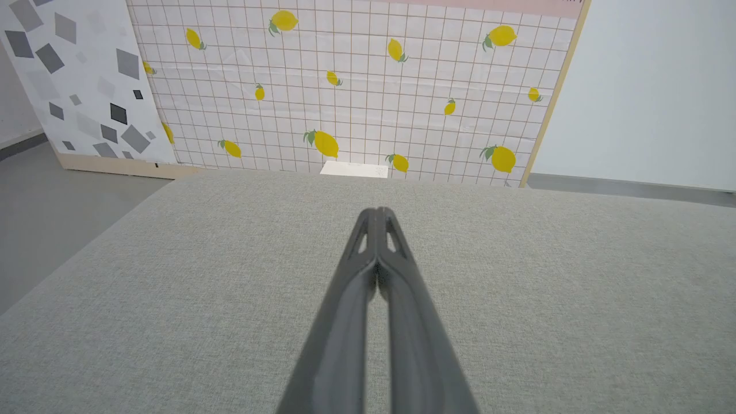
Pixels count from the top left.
point (x=414, y=302) depth estimate: 7 cm
point (x=115, y=147) depth beyond point (x=332, y=20): 27 cm
range point (x=339, y=150) to point (x=123, y=189): 83 cm
point (x=533, y=330) depth value: 22 cm
point (x=258, y=316) distance from point (x=332, y=20): 79 cm
camera range to point (x=339, y=150): 96 cm
point (x=123, y=189) distance to camera: 103 cm
point (x=115, y=147) to point (x=533, y=330) straight line: 139 cm
